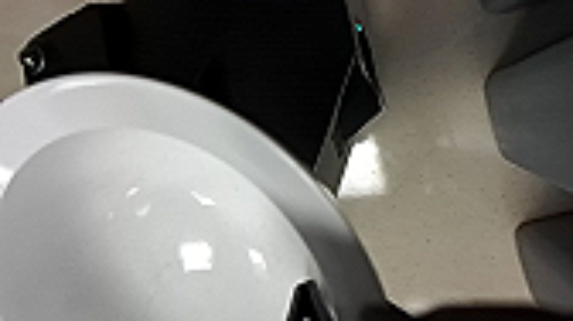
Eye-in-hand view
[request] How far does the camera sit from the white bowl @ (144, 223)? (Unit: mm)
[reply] 147
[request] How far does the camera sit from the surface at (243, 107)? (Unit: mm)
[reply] 447
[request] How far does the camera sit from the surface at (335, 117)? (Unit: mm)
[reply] 408
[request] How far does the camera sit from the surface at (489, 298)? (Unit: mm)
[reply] 672
